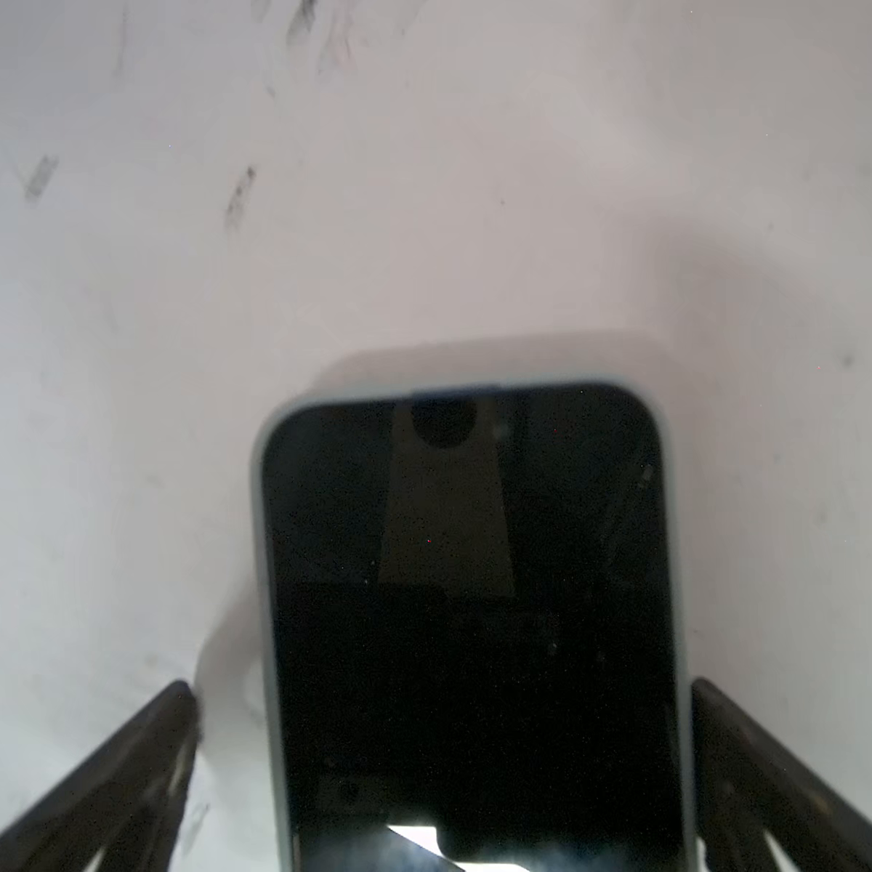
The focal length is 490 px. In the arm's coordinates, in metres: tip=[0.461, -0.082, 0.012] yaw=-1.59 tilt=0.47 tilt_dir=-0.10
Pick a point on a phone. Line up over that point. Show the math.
Phone: pixel (471, 606)
Spot straight below the gripper: (434, 703)
Error right in the image ~ 0.006 m
Error up in the image ~ 0.021 m
Image right, in the arm's axes = (cos(yaw), sin(yaw)) = (cos(-1.59), sin(-1.59)) = (-0.019, -1.000)
Image up, in the arm's axes = (-sin(yaw), cos(yaw)) = (1.000, -0.019)
Move = error right * image right + error up * image up = 0.006 * (-0.019, -1.000) + 0.021 * (1.000, -0.019) = (0.021, -0.006) m
Target = tip + move = (0.461, -0.082) + (0.021, -0.006) = (0.482, -0.088) m
Length of the move = sqrt(0.021**2 + (-0.006)**2) = 0.022 m
Lined up before moving (within 0.02 m)? 0.022 >= 0.02, so no
